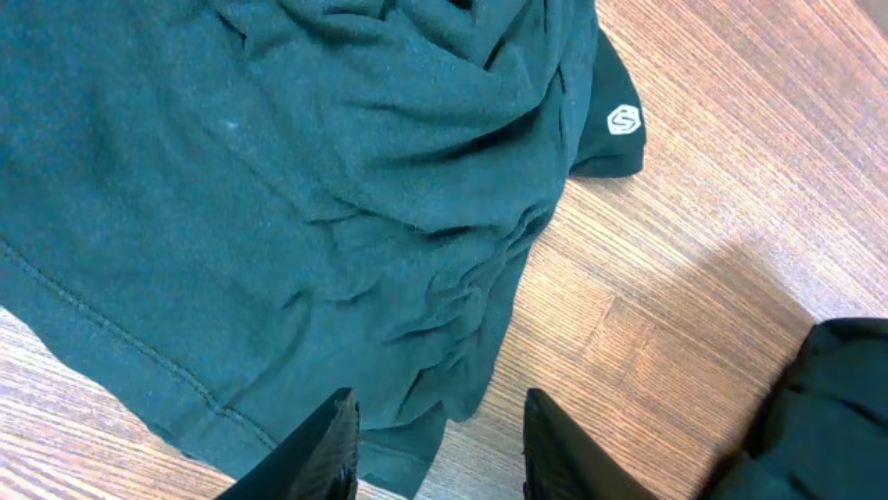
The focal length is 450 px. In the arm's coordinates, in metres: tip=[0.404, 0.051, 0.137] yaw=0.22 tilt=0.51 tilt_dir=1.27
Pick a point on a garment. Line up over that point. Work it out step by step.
Garment: at (287, 161)
Where the gripper would land: (374, 319)
Error right in the image ≈ -0.037 m
Error up in the image ≈ 0.065 m
Image right, in the arm's axes = (cos(yaw), sin(yaw)) = (cos(0.22), sin(0.22)) = (0.976, 0.218)
Image up, in the arm's axes = (-sin(yaw), cos(yaw)) = (-0.218, 0.976)
Move = error right · image right + error up · image up = -0.037 · (0.976, 0.218) + 0.065 · (-0.218, 0.976) = (-0.050, 0.055) m
Target = tip + move = (0.404, 0.051) + (-0.050, 0.055) = (0.354, 0.106) m
Distance to move = √((-0.050)² + 0.055²) = 0.074 m
Lined up already (within 0.02 m)? 0.074 ≥ 0.02, so no
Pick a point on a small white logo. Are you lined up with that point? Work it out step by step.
Small white logo: at (625, 118)
Where the gripper would land: (374, 319)
Error right in the image ≈ 0.142 m
Error up in the image ≈ 0.107 m
Image right, in the arm's axes = (cos(yaw), sin(yaw)) = (cos(0.22), sin(0.22)) = (0.976, 0.218)
Image up, in the arm's axes = (-sin(yaw), cos(yaw)) = (-0.218, 0.976)
Move = error right · image right + error up · image up = 0.142 · (0.976, 0.218) + 0.107 · (-0.218, 0.976) = (0.115, 0.135) m
Target = tip + move = (0.404, 0.051) + (0.115, 0.135) = (0.519, 0.186) m
Distance to move = √(0.115² + 0.135²) = 0.177 m
Lined up (within 0.02 m)? 0.177 ≥ 0.02, so no
